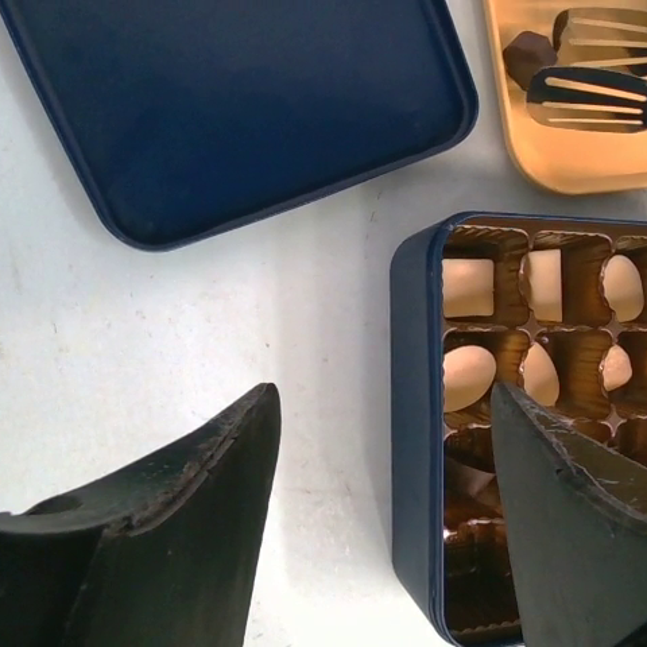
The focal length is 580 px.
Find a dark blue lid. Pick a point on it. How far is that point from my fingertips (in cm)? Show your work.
Where the fingertips would meet: pixel (384, 393), depth ~ 14.9 cm
Dark blue lid: pixel (232, 107), depth ~ 26.4 cm
Forward = object depth - fingertip depth = 26.4 - 14.9 = 11.5 cm
Right of the fingertips ~ -7.1 cm
Down from the fingertips ~ -11.7 cm
Straight-line distance = sqrt(forward**2 + right**2 + down**2) = sqrt(11.5**2 + (-7.1)**2 + (-11.7)**2) = 17.9 cm
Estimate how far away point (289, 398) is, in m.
0.272
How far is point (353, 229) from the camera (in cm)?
28.1
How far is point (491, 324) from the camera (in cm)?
27.2
